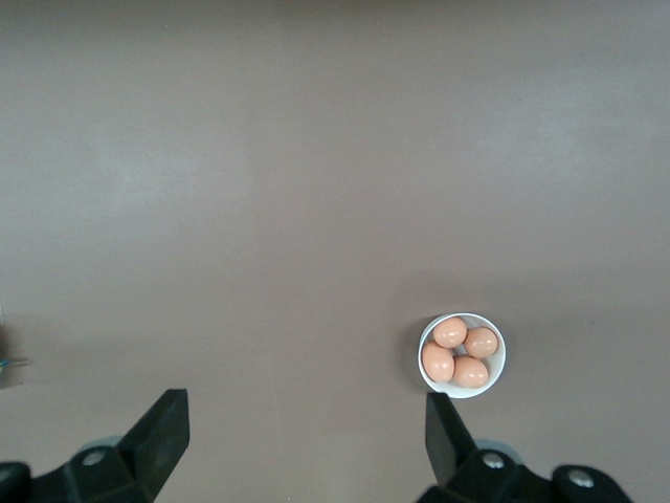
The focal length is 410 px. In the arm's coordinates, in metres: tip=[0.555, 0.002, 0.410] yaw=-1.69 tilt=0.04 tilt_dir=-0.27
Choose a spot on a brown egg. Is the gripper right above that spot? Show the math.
Brown egg: at (471, 374)
Where the gripper would land: (325, 272)
Offset right in the picture ≈ 0.192 m
Offset up in the picture ≈ -0.131 m
Picture right, in the arm's axes = (cos(yaw), sin(yaw)) = (cos(-1.69), sin(-1.69)) = (-0.119, -0.993)
Picture up, in the arm's axes = (-sin(yaw), cos(yaw)) = (0.993, -0.119)
Move = offset right · picture right + offset up · picture up = 0.192 · (-0.119, -0.993) + (-0.131) · (0.993, -0.119) = (-0.153, -0.175) m
New position = tip + move = (0.555, 0.002) + (-0.153, -0.175) = (0.402, -0.173) m
Length of the move = √((-0.153)² + (-0.175)²) = 0.232 m
Lined up (within 0.02 m)? 0.232 ≥ 0.02, so no
